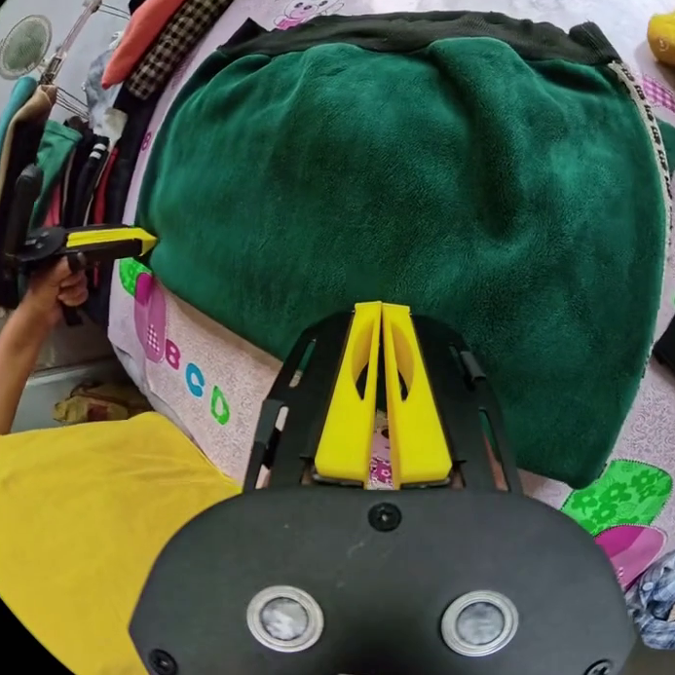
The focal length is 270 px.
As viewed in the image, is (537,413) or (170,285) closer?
(537,413)

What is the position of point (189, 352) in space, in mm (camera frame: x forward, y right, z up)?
(356, -206, -24)

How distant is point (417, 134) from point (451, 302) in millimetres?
114

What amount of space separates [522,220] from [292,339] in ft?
0.606

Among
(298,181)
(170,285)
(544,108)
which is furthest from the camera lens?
(170,285)

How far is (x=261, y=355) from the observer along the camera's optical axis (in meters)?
0.282

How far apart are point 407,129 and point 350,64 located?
0.105 meters

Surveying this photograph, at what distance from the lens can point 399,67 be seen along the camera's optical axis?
0.478ft

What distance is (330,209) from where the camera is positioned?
18.2 cm

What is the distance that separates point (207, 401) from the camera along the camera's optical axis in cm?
34.8

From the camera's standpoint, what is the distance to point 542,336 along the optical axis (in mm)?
128

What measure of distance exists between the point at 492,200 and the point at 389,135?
0.273 feet

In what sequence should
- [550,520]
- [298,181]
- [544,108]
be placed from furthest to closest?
[298,181] → [544,108] → [550,520]

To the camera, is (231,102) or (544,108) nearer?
(544,108)

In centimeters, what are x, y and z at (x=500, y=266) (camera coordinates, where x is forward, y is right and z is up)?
(13.4, 9.3, 3.9)

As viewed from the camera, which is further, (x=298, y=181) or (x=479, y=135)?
(x=298, y=181)

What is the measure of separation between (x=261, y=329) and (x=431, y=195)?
0.570ft

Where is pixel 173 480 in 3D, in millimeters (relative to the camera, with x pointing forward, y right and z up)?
(308, -219, -191)

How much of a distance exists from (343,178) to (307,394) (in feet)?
0.516

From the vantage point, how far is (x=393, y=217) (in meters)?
0.162

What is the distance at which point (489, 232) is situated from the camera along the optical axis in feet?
0.440

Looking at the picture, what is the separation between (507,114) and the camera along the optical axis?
10.8 centimetres

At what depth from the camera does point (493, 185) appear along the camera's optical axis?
12.6 cm
